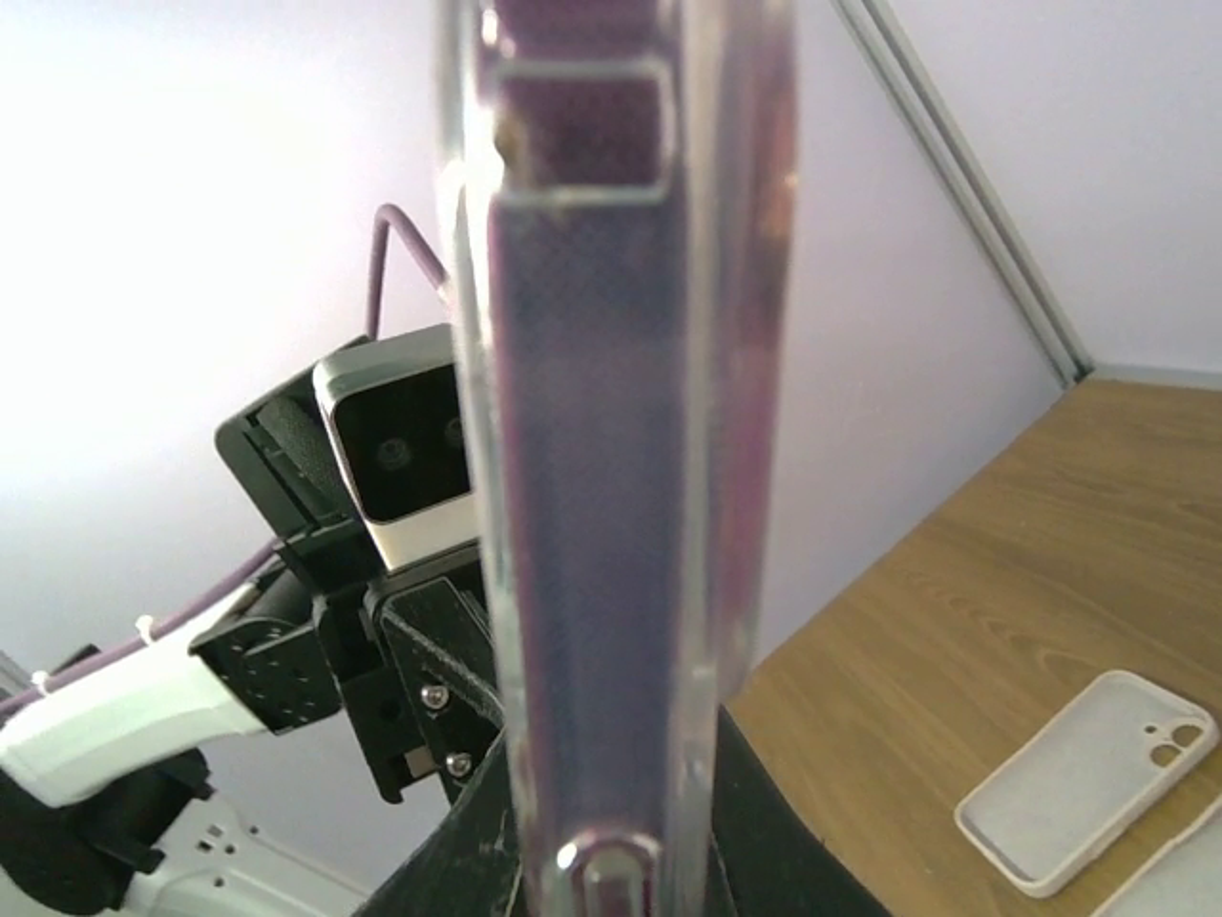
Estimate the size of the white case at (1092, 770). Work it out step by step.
Physical size ~ 15.1 cm
Edges: (993, 862), (1175, 696)
Apparent size = sqrt((1175 - 993)**2 + (862 - 696)**2) = 246 px
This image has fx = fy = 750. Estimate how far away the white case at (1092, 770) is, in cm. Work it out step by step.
Distance from the camera = focal length * physical size / apparent size = 750 * 15.1 / 246 = 46.0 cm
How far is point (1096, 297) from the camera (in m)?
0.73
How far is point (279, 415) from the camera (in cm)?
26.0
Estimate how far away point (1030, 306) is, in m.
0.80
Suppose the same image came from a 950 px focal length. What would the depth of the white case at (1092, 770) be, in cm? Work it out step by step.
Distance from the camera = focal length * physical size / apparent size = 950 * 15.1 / 246 = 58.3 cm
